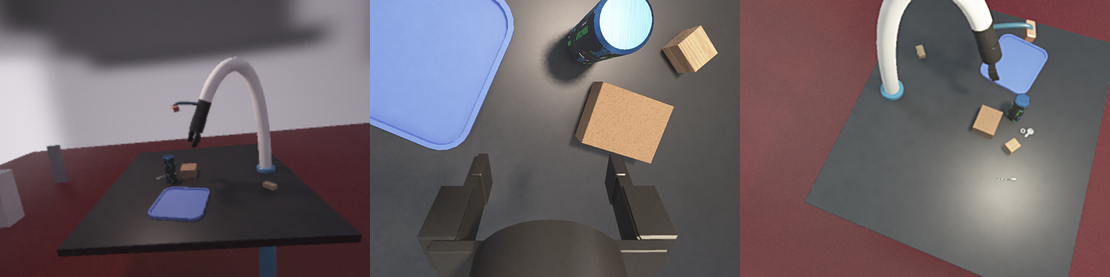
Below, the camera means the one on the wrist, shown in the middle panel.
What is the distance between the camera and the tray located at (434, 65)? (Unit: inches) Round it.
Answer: 13 inches.
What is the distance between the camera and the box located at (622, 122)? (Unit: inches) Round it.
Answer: 13 inches.
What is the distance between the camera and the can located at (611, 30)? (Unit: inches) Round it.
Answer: 9 inches.
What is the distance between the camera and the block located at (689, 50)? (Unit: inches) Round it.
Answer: 13 inches.
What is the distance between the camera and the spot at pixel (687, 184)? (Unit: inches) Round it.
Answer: 16 inches.
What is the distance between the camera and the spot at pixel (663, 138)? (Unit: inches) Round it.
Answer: 15 inches.
